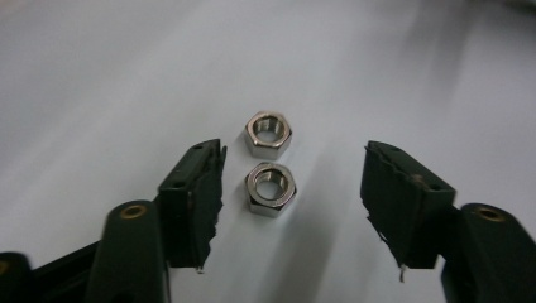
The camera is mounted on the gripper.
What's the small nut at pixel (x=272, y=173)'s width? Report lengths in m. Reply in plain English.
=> The small nut at pixel (x=272, y=173) is roughly 0.021 m across.
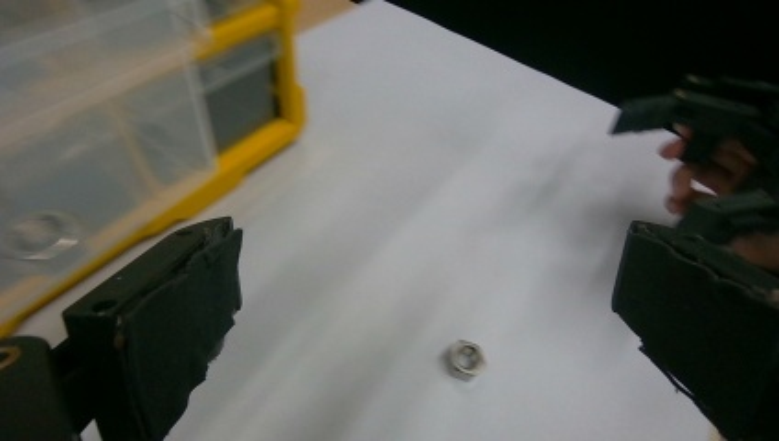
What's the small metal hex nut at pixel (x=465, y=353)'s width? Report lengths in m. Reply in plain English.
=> The small metal hex nut at pixel (x=465, y=353) is roughly 0.022 m across.
